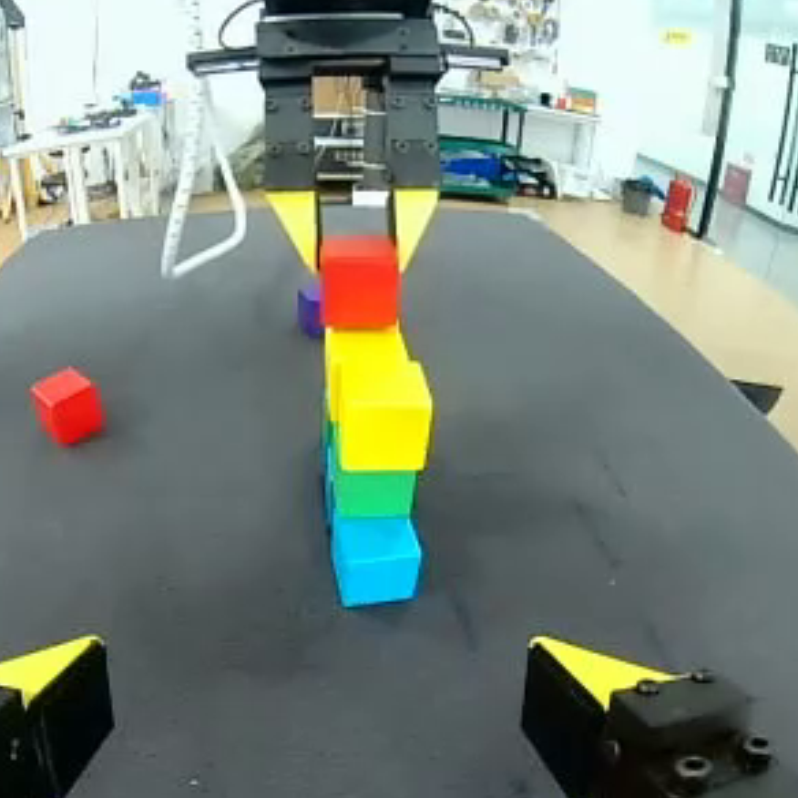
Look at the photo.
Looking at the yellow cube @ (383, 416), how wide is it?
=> Around 3.0 cm, I'd say.
